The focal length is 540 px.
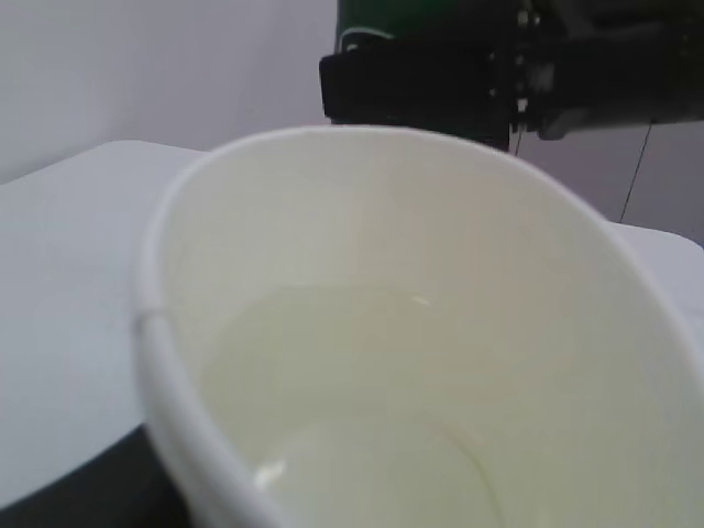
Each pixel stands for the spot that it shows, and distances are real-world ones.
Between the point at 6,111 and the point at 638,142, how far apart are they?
1662 mm

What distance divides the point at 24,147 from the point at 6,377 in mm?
277

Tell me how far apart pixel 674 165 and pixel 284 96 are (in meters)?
1.335

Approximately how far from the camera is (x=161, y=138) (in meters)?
0.626

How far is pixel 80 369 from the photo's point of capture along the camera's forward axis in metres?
0.277

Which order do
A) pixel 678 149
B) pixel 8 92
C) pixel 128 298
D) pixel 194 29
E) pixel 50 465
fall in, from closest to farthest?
pixel 50 465, pixel 128 298, pixel 8 92, pixel 194 29, pixel 678 149

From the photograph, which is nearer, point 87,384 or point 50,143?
point 87,384

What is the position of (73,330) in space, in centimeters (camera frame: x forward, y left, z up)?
(30.3, 15.5, -4.7)

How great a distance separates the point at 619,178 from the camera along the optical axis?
1696 mm

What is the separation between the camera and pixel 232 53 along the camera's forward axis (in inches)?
27.60

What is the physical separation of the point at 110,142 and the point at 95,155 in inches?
1.26

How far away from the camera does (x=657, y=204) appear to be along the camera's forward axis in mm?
1701

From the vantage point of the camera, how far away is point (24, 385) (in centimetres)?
26.5

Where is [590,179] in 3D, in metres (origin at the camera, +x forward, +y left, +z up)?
(1.717, -0.750, 0.209)

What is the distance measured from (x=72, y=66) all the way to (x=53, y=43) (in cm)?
2.6

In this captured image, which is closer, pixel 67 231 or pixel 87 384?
pixel 87 384

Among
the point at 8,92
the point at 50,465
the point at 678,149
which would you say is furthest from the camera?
the point at 678,149

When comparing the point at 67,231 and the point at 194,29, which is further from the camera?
the point at 194,29

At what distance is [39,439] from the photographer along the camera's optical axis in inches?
9.36

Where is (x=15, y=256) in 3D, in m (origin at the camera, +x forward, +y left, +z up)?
(0.368, 0.226, -0.007)

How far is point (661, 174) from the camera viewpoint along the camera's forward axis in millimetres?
1657

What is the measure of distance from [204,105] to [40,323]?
43.3cm

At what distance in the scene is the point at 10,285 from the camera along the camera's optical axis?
0.338m
